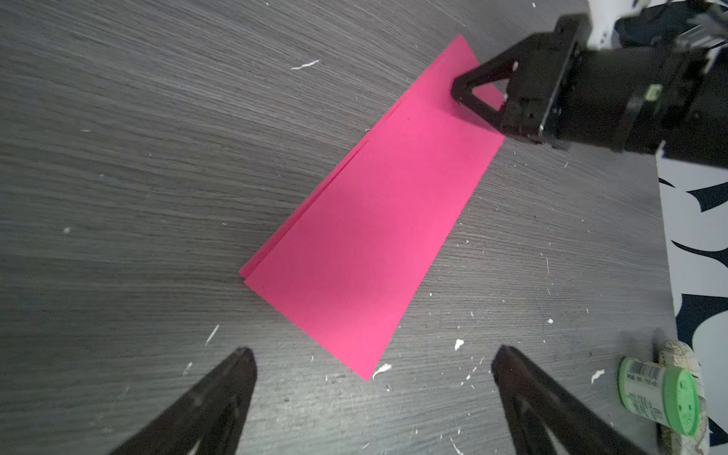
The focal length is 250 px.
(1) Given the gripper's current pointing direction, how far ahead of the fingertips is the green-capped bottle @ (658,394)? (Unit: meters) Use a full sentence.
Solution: The along-axis distance from the fingertips to the green-capped bottle @ (658,394) works out to 0.122 meters.
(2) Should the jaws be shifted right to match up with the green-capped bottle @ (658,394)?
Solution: Yes
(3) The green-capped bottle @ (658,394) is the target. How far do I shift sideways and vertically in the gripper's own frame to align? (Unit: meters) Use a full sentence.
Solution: The alignment correction needed for the green-capped bottle @ (658,394) in the gripper frame is 0.349 meters to the right and 0.228 meters down.
